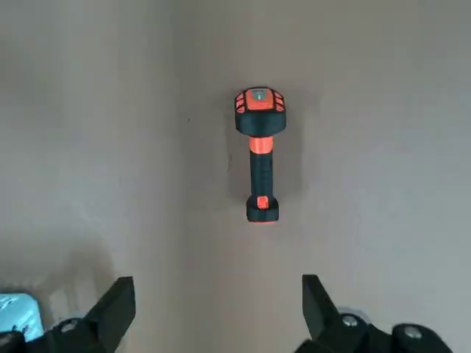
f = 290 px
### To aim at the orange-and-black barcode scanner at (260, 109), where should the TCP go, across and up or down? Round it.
4 centimeters right, 12 centimeters up

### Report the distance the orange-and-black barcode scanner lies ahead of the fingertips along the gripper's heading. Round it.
23 centimeters

